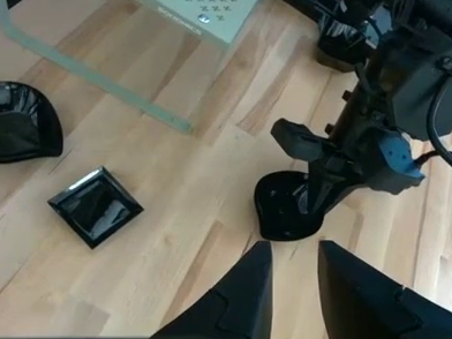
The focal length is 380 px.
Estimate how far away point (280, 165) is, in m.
0.484
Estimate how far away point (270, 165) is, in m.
0.478
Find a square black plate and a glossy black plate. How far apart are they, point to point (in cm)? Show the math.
Square black plate: at (97, 206), depth ≈ 36.1 cm
Glossy black plate: at (1, 117), depth ≈ 34.8 cm
Offset across the image ≈ 12.0 cm
Depth offset = 36.1 - 34.8 = 1.3 cm
Straight-line distance = √(offset across the image² + depth offset²) = √(12.0² + 1.3²) = 12.1 cm
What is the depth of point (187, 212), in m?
0.409
